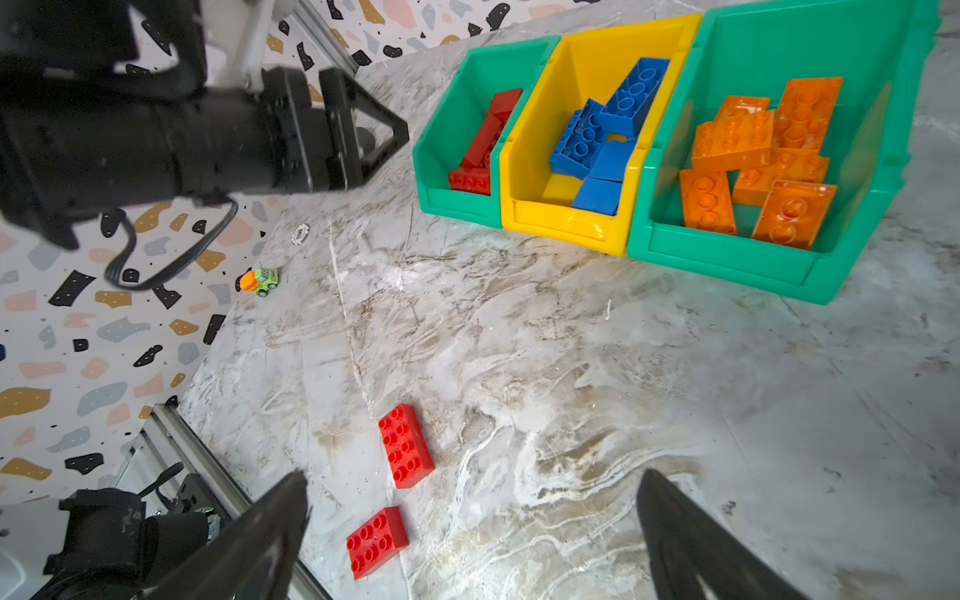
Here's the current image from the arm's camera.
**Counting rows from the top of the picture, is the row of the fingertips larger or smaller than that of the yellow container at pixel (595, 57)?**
Larger.

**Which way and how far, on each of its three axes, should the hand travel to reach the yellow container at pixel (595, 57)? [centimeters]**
11 centimeters to the right, 14 centimeters up, 32 centimeters forward.

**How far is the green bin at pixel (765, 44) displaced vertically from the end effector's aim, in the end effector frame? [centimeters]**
13 centimeters up.

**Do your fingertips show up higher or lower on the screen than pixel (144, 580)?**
Higher.

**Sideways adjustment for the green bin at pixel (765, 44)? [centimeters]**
22 centimeters to the right.

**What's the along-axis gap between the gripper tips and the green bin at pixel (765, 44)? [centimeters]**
24 centimeters.

